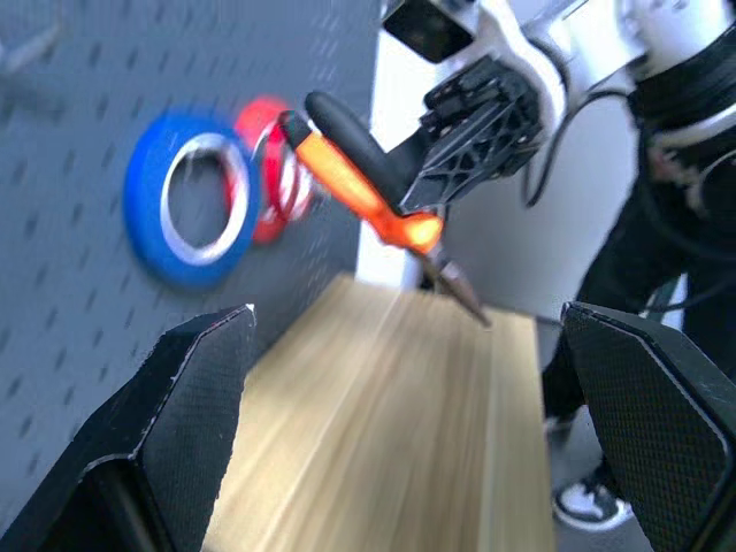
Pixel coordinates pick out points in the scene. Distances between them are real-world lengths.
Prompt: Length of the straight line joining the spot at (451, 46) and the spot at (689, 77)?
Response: around 131mm

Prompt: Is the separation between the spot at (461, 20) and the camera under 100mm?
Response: no

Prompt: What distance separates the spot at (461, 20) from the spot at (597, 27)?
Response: around 74mm

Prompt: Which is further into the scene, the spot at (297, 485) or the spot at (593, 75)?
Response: the spot at (297, 485)

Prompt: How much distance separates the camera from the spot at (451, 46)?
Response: around 229mm

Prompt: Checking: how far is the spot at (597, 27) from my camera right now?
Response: around 229mm

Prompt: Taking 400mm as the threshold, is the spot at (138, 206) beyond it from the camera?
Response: no

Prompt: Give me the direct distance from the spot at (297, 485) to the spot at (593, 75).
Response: around 323mm

